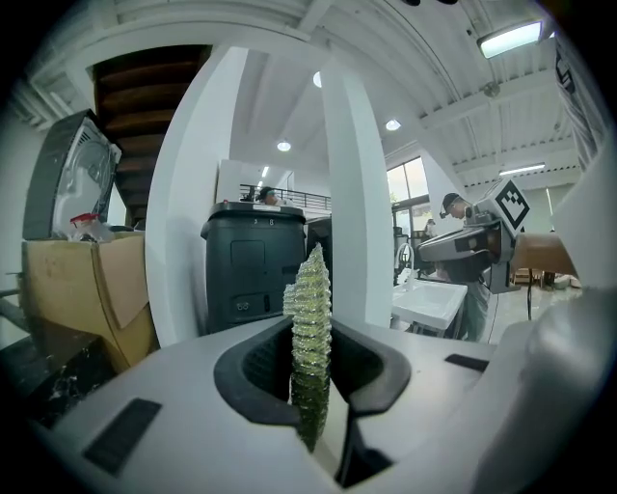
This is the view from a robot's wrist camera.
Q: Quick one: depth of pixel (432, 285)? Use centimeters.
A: 97 cm from the camera.
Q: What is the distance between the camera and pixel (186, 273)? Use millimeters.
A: Approximately 649 mm.
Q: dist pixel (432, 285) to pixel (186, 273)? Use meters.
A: About 1.72 m, straight-line.
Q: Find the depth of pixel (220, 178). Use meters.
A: It's 1.54 m away.
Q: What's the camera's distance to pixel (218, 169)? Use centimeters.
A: It's roughly 163 cm from the lens.
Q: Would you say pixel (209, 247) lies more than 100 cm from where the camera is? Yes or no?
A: No
